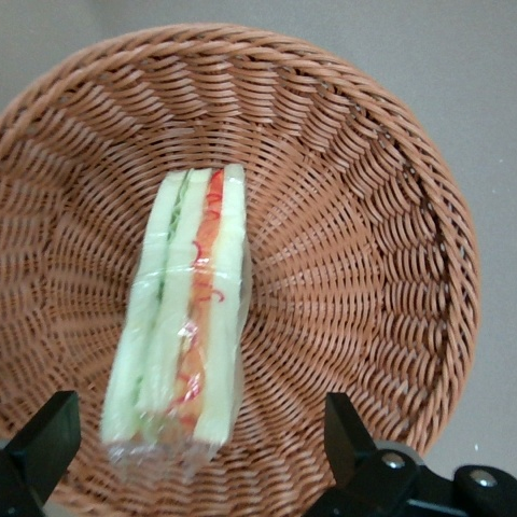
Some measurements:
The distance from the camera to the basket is 24.5 cm.
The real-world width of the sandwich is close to 5.3 cm.
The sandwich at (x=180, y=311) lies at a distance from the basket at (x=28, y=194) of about 13.4 cm.
